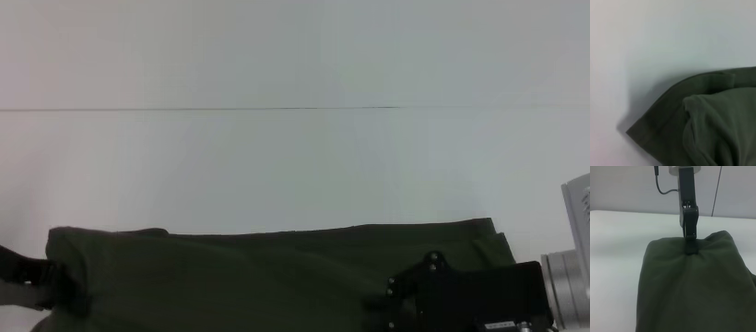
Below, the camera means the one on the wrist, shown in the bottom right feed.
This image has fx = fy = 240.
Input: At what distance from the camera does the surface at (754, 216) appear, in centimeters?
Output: It's 84.9 centimeters away.
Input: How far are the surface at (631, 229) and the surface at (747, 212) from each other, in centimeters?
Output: About 41.5 centimeters, straight-line.
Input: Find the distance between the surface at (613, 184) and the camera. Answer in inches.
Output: The surface at (613, 184) sits about 29.2 inches away.
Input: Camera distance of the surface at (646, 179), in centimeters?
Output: The surface at (646, 179) sits about 75.3 centimeters away.
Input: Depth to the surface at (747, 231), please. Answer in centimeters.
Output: Estimated at 73.0 centimeters.
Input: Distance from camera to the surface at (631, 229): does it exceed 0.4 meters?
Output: Yes
